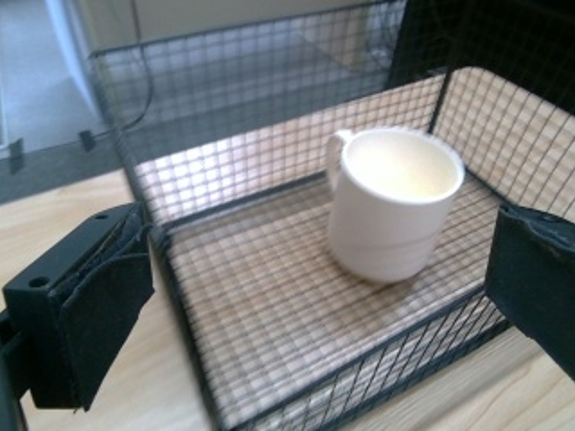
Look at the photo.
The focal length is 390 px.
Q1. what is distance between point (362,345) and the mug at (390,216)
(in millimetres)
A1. 98

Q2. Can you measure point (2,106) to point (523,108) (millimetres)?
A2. 1921

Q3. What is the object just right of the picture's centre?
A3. A mug with a handle

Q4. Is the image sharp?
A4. No, it looks somewhat soft and blurry.

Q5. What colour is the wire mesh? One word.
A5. Black

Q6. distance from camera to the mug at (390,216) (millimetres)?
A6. 250

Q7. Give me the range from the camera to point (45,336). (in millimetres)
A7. 62

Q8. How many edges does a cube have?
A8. Twelve edges

